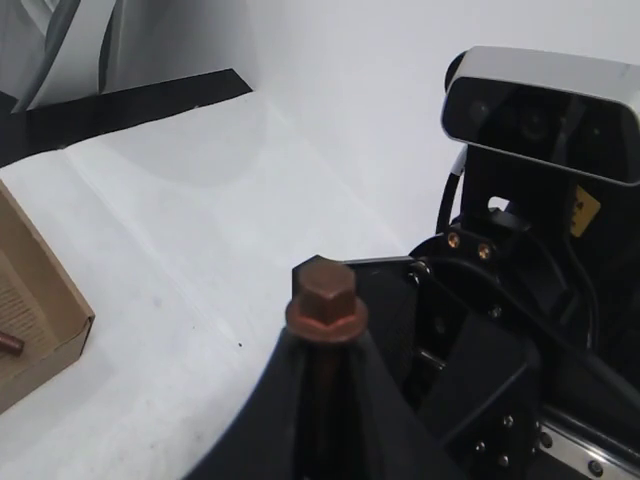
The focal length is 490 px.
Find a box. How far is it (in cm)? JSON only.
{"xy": [45, 312], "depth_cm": 37.2}
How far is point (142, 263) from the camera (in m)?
0.451
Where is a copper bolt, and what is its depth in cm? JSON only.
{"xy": [12, 345], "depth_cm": 33.9}
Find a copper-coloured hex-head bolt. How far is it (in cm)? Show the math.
Position in the image: (325, 314)
Opposite edges: (318, 342), (344, 265)
Size in the image = sqrt((344 - 318)^2 + (342 - 265)^2) = 81 px
Real size ≈ 1.8 cm
Distance = focal length * real size / size in the image = 490 * 1.8 / 81 = 10.9 cm
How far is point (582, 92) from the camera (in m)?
0.131
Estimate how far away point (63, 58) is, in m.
0.524
